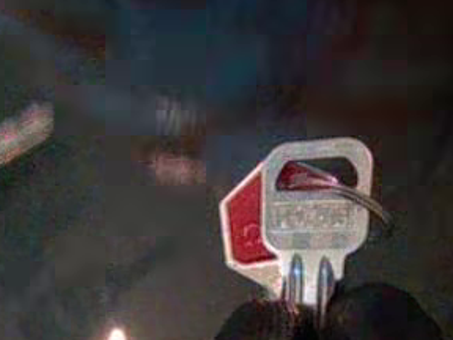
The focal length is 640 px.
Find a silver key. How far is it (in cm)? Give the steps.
Pixel: (305, 222)
Edge pixels: (263, 225), (367, 228)
Size in pixels = √((367 − 263)² + (228 − 225)²) = 104 px
Actual size ≈ 1.6 cm
Depth = focal length × actual size ÷ size in pixels = 640 × 1.6 ÷ 104 = 9.8 cm
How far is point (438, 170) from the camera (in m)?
0.147
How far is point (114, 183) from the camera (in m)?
0.156
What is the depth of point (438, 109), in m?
0.152
